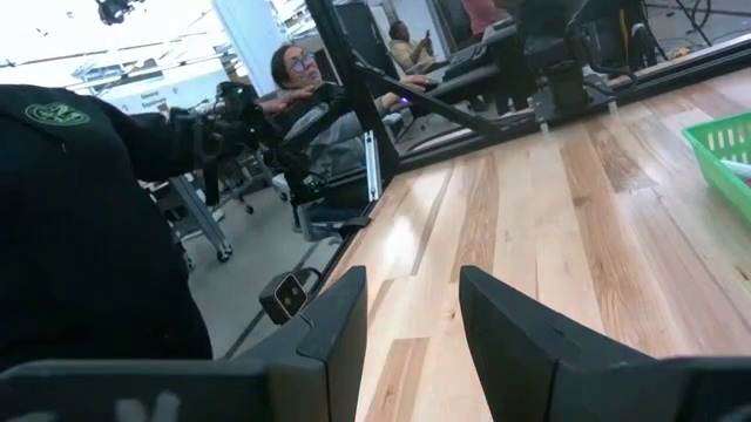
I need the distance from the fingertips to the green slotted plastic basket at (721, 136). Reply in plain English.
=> The straight-line distance between the gripper tips and the green slotted plastic basket is 16.0 inches.
